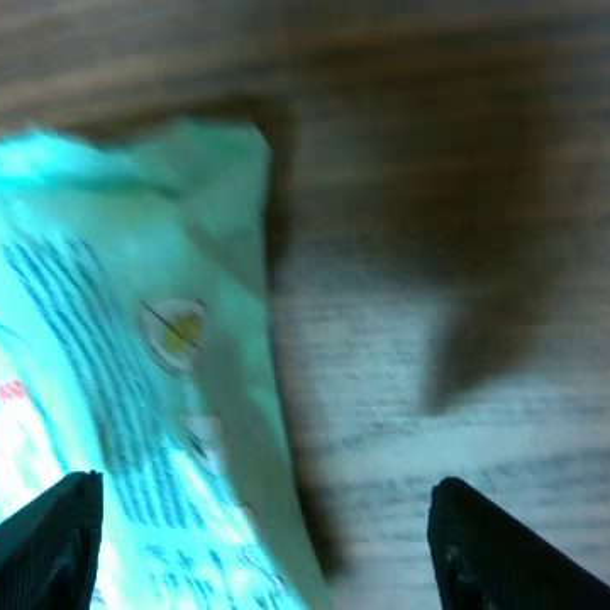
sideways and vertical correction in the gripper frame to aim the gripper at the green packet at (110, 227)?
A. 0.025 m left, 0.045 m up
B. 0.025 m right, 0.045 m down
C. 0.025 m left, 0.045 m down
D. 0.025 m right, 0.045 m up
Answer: A. 0.025 m left, 0.045 m up
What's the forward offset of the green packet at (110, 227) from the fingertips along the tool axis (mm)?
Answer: 14 mm
